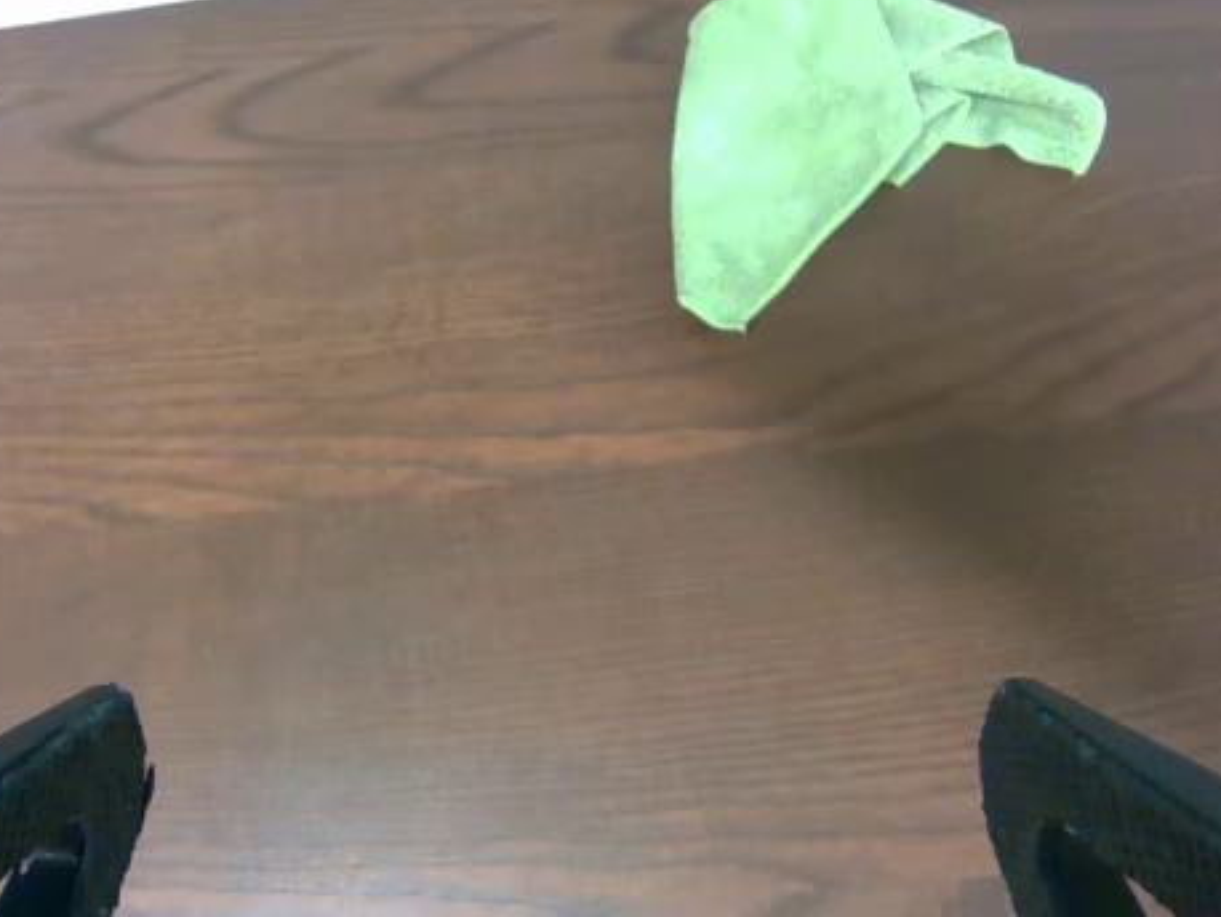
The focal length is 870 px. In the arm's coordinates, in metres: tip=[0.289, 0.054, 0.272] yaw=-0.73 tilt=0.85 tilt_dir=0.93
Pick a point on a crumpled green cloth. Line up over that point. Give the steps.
Crumpled green cloth: at (835, 118)
Where the gripper would land: (626, 798)
Error right in the image ≈ 0.116 m
Error up in the image ≈ 0.312 m
Image right, in the arm's axes = (cos(yaw), sin(yaw)) = (cos(-0.73), sin(-0.73)) = (0.745, -0.667)
Image up, in the arm's axes = (-sin(yaw), cos(yaw)) = (0.667, 0.745)
Move = error right × image right + error up × image up = 0.116 × (0.745, -0.667) + 0.312 × (0.667, 0.745) = (0.295, 0.155) m
Target = tip + move = (0.289, 0.054) + (0.295, 0.155) = (0.584, 0.209) m
Distance to move = √(0.295² + 0.155²) = 0.333 m
Lined up before the move (within 0.02 m)? 0.333 ≥ 0.02, so no
